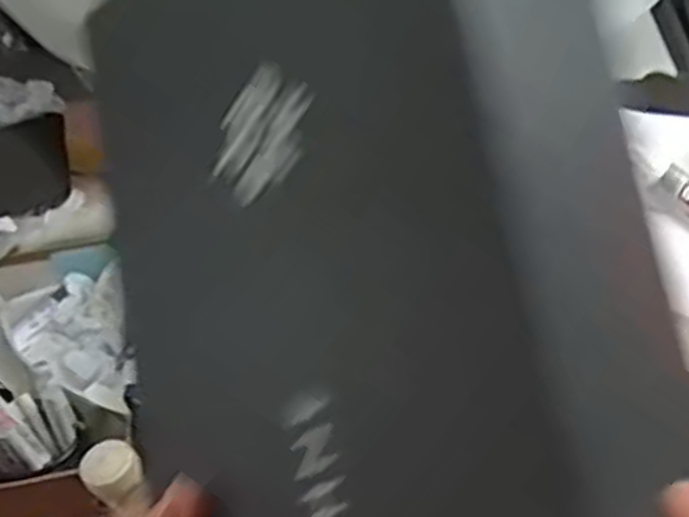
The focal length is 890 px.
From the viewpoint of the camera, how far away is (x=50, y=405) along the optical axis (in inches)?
31.96

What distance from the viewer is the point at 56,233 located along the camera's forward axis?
38.92 inches

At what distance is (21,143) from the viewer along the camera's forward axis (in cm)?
88.4

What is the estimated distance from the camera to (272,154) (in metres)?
0.265

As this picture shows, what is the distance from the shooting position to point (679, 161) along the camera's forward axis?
36.67 inches

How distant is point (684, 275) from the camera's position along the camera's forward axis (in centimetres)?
94.2

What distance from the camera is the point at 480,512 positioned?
1.361 ft

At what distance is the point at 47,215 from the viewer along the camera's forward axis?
3.156 ft
